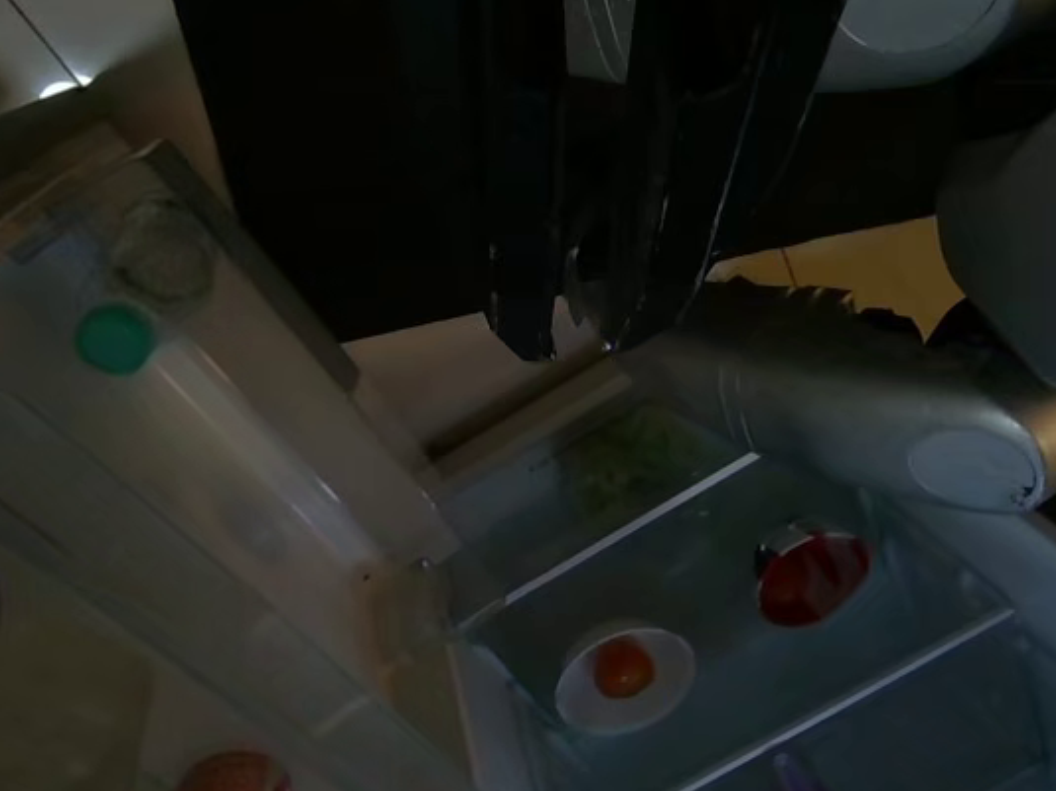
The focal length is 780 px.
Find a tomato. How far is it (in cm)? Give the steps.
Position in the image: (622, 669)
Edge pixels: (593, 668), (654, 668)
Apparent size = 654 - 593 = 61 px
True size ≈ 6.2 cm
Distance from the camera = focal length · true size / apparent size = 780 · 6.2 / 61 = 79.3 cm
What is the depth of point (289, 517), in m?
0.61
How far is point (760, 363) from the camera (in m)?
0.44
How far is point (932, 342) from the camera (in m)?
0.39
